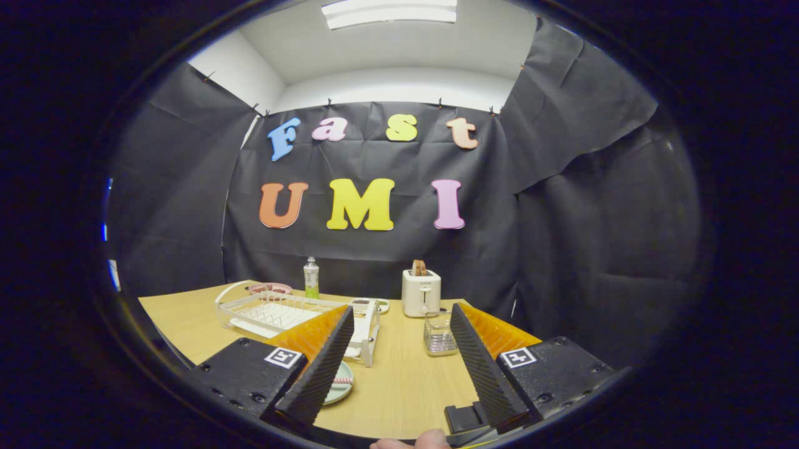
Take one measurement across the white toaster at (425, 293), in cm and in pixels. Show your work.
Actual span: about 13.0 cm
Edges: (401, 292), (440, 294)
Span in the image = sqrt((440 - 401)^2 + (294 - 292)^2) = 39 px
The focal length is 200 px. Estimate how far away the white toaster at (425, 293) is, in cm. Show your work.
Distance = focal length * actual span / span in the image = 200 * 13.0 / 39 = 66.7 cm
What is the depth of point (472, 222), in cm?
101.1
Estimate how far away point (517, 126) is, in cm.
88.0
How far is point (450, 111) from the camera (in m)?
1.085
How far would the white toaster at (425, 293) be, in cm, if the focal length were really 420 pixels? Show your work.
Distance = focal length * actual span / span in the image = 420 * 13.0 / 39 = 140.0 cm
